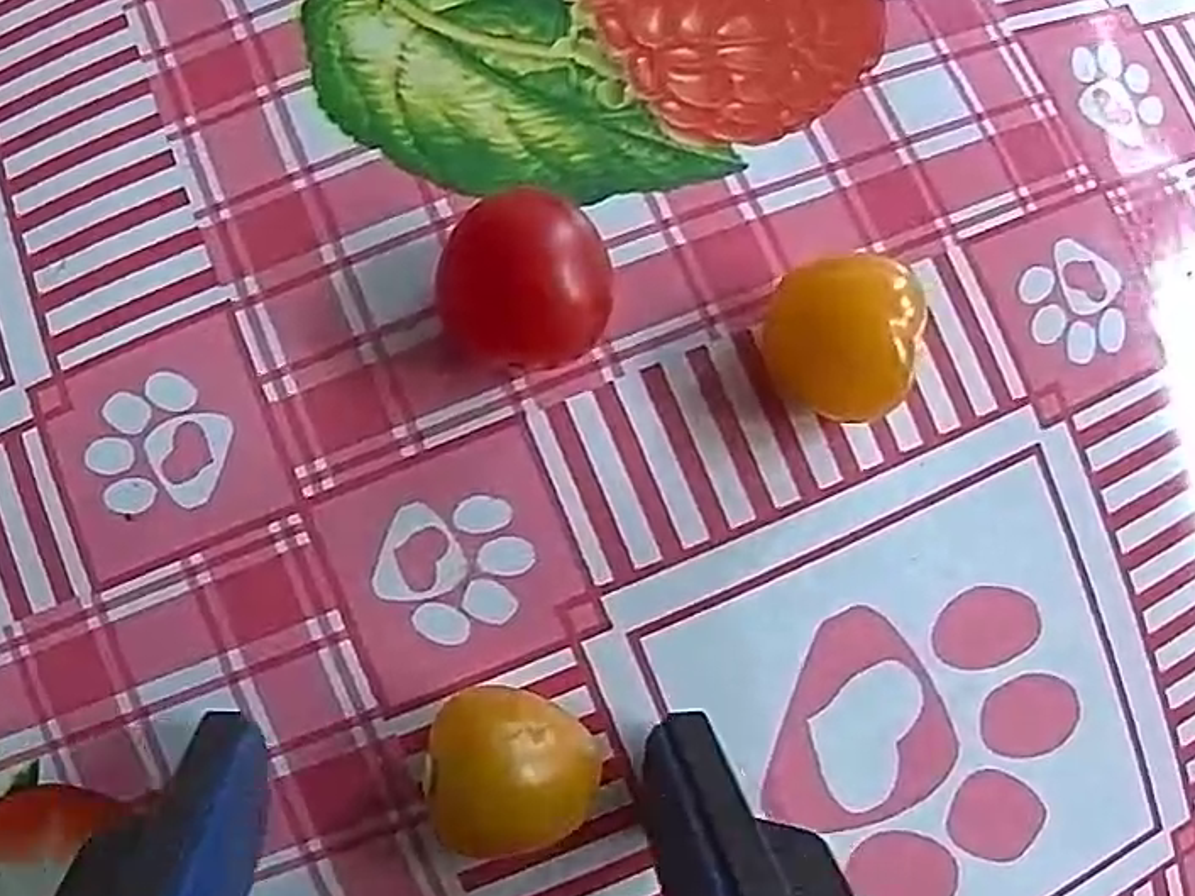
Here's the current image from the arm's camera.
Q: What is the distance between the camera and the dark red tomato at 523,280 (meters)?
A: 0.12 meters
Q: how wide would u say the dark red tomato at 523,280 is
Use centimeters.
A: 2 centimeters
